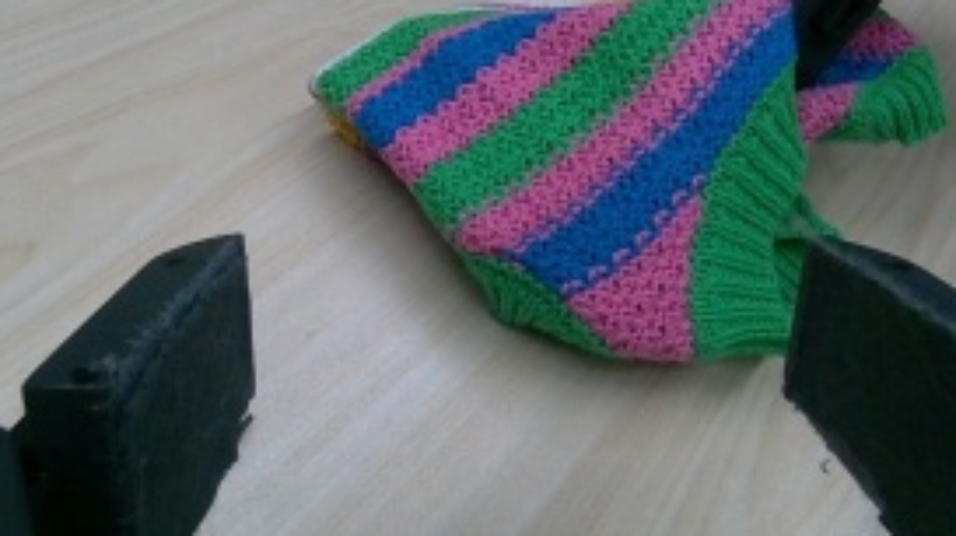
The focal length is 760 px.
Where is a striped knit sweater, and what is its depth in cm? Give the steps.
Location: (586, 117)
Edges: (436, 224), (939, 99)
Apparent span = sqrt((939 - 436)^2 + (224 - 99)^2) = 518 px
Actual span ≈ 13.5 cm
Distance = focal length * actual span / apparent span = 760 * 13.5 / 518 = 19.8 cm
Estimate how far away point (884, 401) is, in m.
0.081
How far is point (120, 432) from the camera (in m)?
0.064
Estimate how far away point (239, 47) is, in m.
0.245
